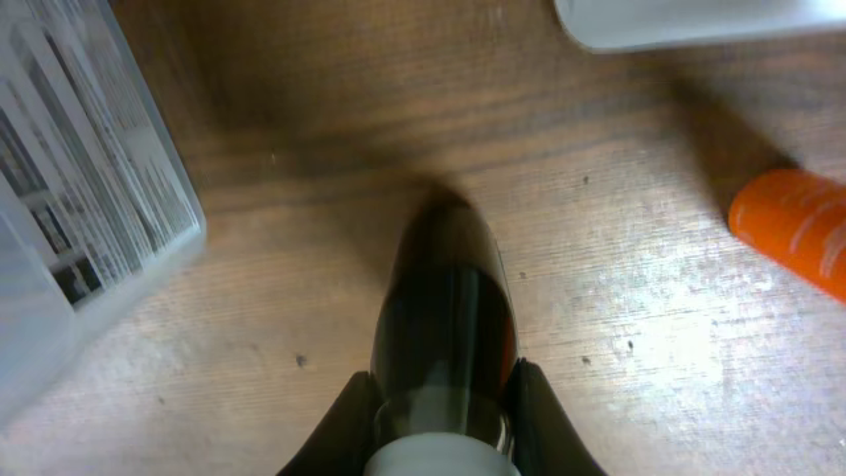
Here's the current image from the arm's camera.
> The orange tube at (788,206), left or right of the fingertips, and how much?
4 inches to the right
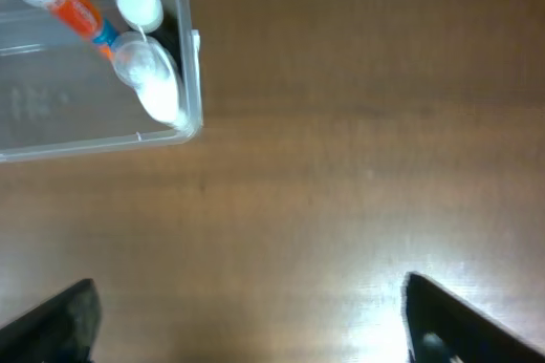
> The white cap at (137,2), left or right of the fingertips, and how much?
3 inches to the left
